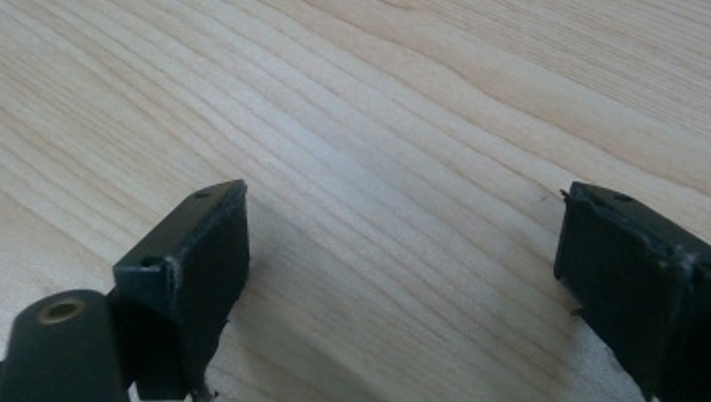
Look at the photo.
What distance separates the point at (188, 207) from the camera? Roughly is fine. 3 inches.
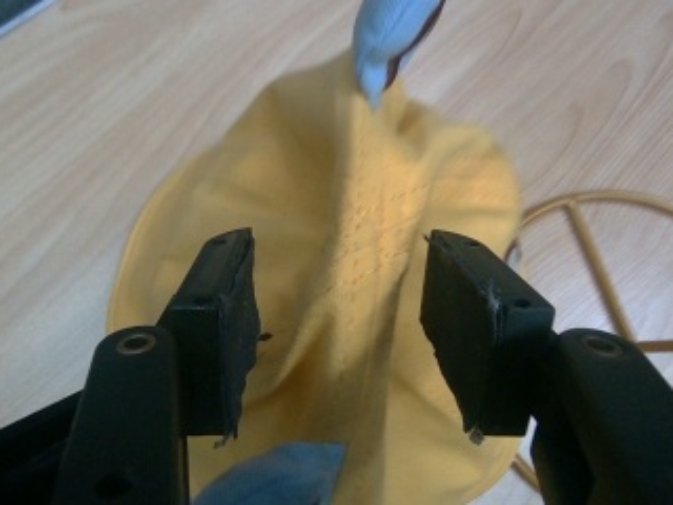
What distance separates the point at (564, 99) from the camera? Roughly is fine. 10 inches.
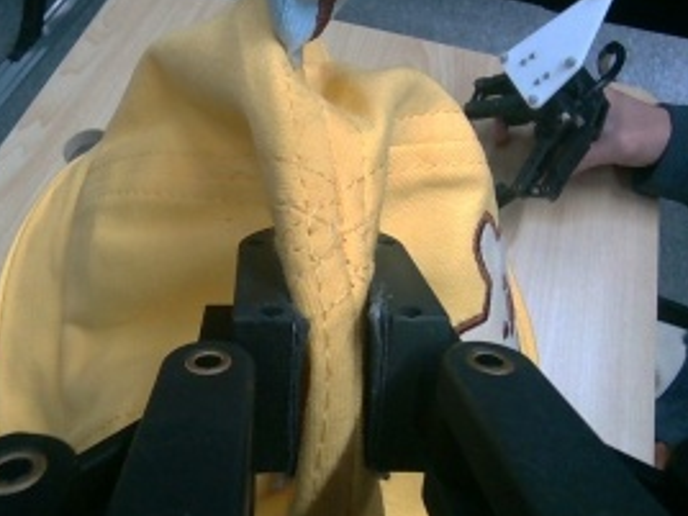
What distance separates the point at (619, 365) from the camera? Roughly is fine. 18 inches.
